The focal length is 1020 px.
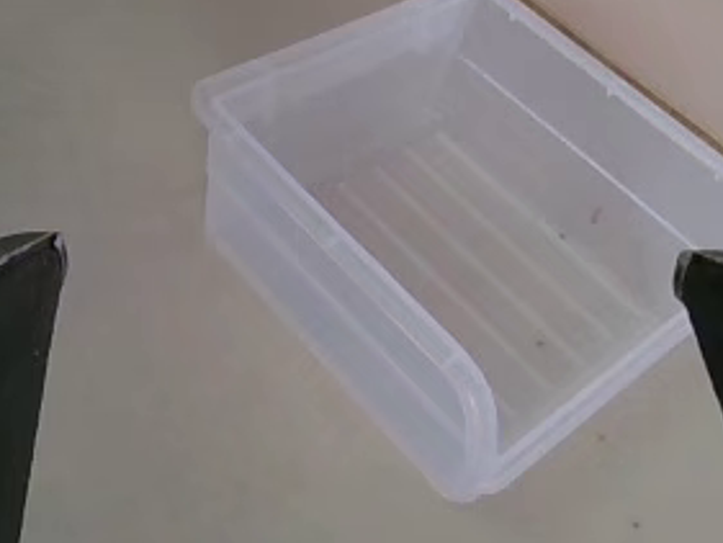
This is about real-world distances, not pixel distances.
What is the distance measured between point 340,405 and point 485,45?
116 millimetres

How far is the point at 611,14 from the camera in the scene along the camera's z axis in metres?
0.385

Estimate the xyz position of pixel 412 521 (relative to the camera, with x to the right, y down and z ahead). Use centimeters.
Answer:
(1.1, 5.4, 22.8)

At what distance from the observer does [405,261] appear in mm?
266

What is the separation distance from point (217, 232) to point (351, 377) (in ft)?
0.176

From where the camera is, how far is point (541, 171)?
0.298 metres

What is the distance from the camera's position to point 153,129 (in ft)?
0.932

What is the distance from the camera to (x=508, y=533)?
0.762 ft

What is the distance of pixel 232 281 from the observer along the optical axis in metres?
0.256

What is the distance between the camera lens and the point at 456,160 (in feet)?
0.979

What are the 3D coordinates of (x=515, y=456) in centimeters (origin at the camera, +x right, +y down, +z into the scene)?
(3.2, 3.8, 21.9)

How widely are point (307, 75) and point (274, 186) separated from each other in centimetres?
3.6

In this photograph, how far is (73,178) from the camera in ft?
0.863

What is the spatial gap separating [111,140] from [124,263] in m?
0.044

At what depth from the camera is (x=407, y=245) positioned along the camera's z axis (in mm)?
270

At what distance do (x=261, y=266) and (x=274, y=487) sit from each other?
0.057 m

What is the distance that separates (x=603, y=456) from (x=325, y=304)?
0.078 meters

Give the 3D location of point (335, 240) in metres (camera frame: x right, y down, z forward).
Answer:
(-0.006, -0.007, 0.219)
